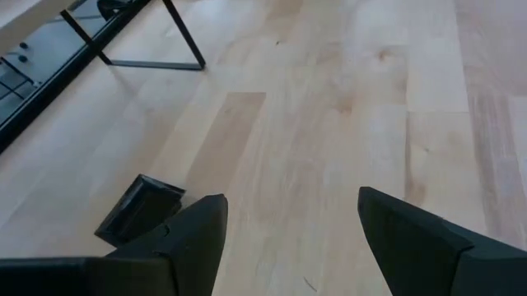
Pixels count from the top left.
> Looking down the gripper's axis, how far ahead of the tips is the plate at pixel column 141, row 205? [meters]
0.105
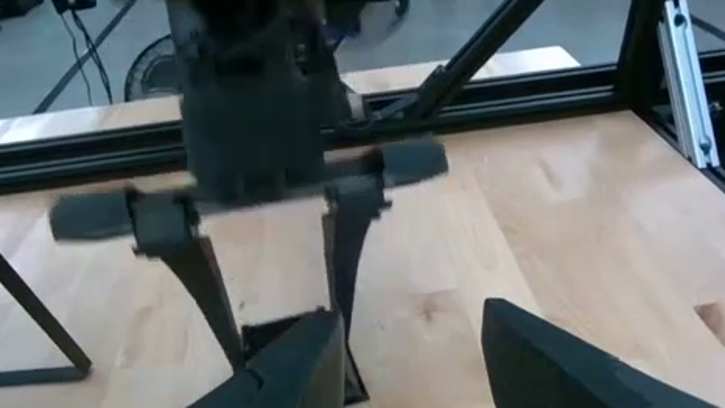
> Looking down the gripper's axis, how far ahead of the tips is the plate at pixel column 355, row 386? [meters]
0.147
